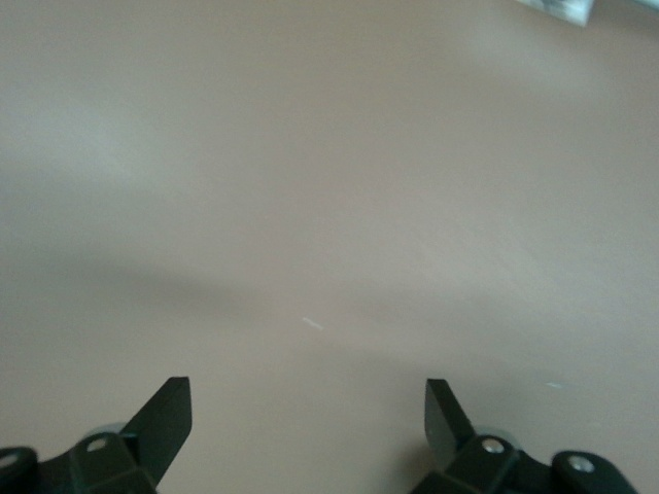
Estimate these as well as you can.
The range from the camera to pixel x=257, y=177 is 341 mm.
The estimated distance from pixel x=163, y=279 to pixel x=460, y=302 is 263 mm.
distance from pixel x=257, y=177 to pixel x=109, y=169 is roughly 122 mm
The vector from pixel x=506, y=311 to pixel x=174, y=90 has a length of 352 mm.
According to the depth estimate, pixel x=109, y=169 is 328 mm from the camera.
